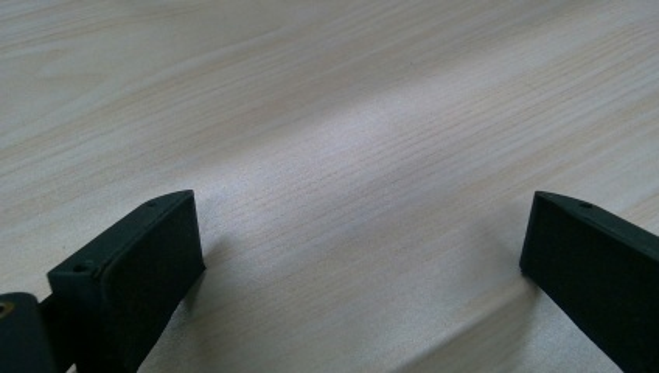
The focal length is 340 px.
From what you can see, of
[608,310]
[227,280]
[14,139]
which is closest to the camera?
[608,310]

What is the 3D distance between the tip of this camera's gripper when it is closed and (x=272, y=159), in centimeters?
3.4

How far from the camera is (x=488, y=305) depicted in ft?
0.311

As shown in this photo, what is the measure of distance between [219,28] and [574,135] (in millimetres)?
145

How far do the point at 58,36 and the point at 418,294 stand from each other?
0.574 ft

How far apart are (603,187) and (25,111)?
206 mm

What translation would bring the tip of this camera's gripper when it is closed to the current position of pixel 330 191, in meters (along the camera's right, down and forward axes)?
(-0.009, -0.006, -0.003)

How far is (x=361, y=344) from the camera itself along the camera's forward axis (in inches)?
3.57

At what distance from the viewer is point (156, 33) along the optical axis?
142 mm

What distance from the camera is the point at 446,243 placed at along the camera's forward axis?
0.103 meters

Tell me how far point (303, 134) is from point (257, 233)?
39mm

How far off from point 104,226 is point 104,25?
0.095m

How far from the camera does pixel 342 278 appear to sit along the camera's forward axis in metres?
0.098

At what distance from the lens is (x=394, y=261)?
10.0 cm

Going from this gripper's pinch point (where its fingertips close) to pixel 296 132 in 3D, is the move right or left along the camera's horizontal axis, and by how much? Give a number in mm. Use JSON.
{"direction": "left", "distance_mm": 22}

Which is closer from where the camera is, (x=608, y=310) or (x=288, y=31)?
(x=608, y=310)

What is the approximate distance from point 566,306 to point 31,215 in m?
0.152

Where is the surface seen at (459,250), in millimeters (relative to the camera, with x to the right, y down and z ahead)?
(39, 19, 101)

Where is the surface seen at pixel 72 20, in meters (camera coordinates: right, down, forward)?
(-0.112, -0.072, 0.146)

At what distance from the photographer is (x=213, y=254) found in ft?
0.333

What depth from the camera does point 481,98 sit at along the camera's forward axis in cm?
12.6

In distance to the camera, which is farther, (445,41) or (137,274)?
(445,41)

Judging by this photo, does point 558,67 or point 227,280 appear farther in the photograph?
point 558,67

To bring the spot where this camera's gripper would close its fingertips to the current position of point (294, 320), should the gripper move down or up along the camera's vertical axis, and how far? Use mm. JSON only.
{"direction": "down", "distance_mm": 30}

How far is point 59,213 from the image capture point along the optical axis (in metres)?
0.107

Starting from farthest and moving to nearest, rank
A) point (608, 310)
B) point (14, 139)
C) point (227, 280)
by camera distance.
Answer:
1. point (14, 139)
2. point (227, 280)
3. point (608, 310)

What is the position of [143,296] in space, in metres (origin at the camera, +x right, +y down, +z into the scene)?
(-0.037, 0.022, 0.067)
